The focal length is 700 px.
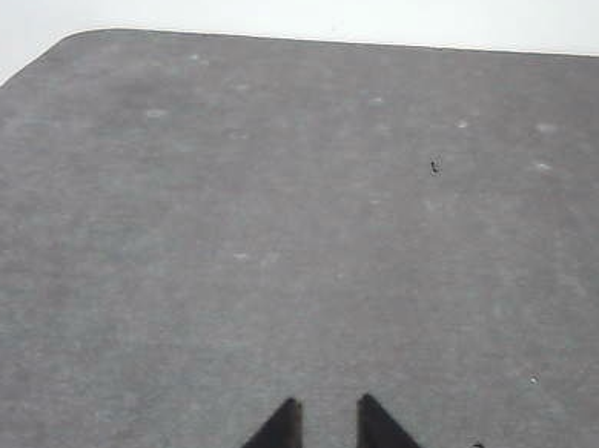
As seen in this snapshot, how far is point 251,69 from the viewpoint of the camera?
0.651 meters

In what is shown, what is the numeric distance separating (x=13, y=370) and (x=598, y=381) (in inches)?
10.02

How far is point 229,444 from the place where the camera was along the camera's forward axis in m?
0.269

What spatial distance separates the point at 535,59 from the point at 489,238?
0.369 meters

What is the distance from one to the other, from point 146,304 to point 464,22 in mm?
511

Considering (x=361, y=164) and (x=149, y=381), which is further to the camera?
(x=361, y=164)

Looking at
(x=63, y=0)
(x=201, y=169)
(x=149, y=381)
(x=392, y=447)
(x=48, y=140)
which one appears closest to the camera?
(x=392, y=447)

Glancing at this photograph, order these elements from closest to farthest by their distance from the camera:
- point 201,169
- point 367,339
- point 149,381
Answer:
point 149,381 < point 367,339 < point 201,169

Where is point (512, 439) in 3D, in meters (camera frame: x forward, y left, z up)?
(0.272, -0.085, -0.086)

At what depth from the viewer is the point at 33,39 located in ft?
2.431

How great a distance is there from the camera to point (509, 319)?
33.8 centimetres

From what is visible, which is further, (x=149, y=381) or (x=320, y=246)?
(x=320, y=246)

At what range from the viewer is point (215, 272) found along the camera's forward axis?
0.369m

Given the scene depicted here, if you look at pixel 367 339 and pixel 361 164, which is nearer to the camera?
pixel 367 339

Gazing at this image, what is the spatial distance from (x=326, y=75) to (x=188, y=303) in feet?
1.164

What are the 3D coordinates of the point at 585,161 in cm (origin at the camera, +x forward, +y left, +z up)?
(49.7, -20.6, 4.5)

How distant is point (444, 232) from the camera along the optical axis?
40.9 cm

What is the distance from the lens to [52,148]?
19.55 inches

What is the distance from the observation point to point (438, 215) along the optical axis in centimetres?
42.6

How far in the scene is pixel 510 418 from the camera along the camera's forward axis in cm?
28.2

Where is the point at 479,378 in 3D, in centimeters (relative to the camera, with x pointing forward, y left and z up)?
(30.2, -8.0, -6.8)

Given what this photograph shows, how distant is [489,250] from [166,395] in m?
0.201
